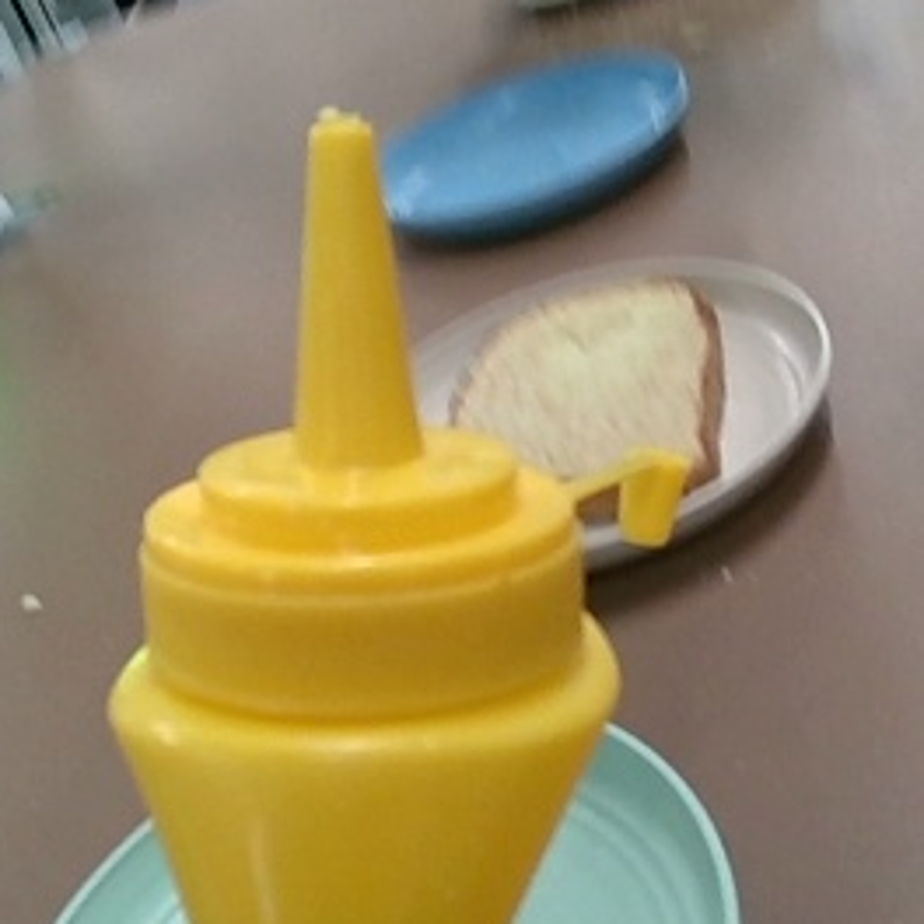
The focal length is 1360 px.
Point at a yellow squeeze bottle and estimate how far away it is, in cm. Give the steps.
Pixel: (362, 708)
Endpoints: (118, 686), (554, 827)
Apparent size = √((554 − 118)² + (827 − 686)²) = 458 px
Physical size ≈ 3.7 cm
Depth = focal length × physical size ÷ apparent size = 1360 × 3.7 ÷ 458 = 11.0 cm
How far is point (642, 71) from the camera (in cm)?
80.4
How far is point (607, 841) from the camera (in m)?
0.367
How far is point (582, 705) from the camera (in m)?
0.109
